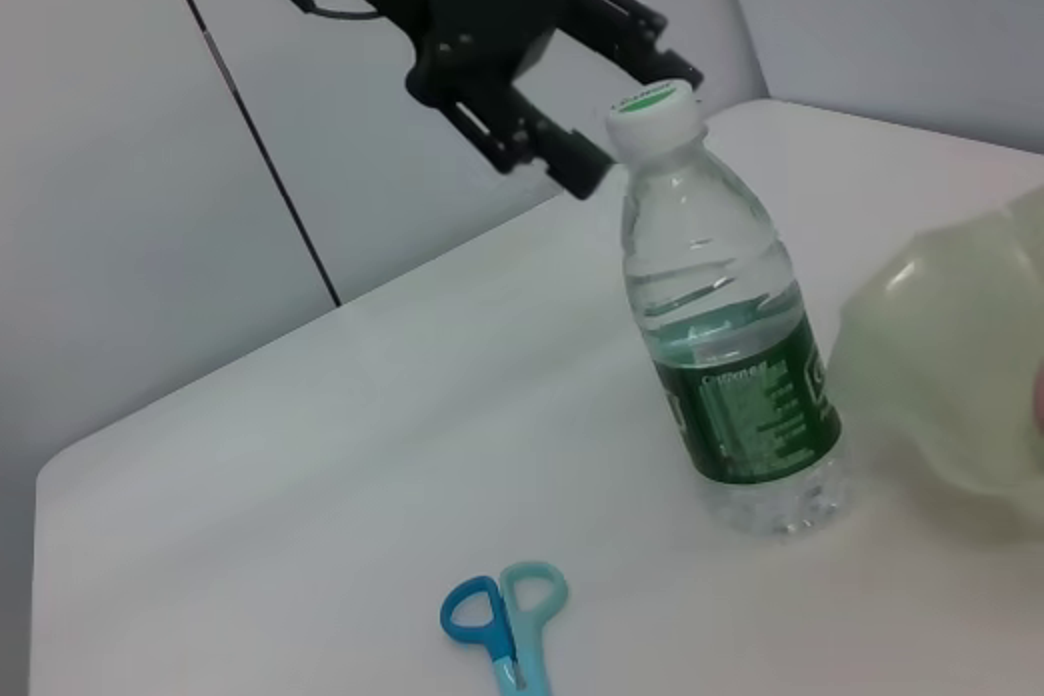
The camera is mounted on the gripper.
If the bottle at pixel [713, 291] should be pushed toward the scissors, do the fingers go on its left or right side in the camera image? right
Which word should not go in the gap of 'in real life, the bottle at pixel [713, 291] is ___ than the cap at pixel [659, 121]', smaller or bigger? smaller
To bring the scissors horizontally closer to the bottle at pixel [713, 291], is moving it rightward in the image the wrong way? no
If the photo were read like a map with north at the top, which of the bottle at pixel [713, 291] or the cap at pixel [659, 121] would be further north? the cap
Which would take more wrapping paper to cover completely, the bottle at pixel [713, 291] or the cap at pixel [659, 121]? the bottle
